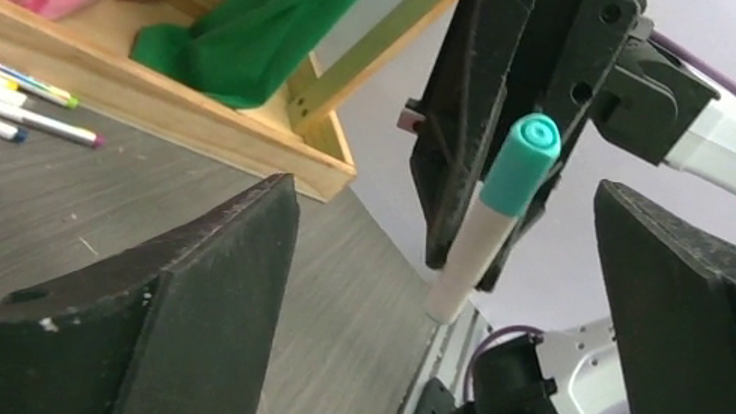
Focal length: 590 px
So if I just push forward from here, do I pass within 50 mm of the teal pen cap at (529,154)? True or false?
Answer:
True
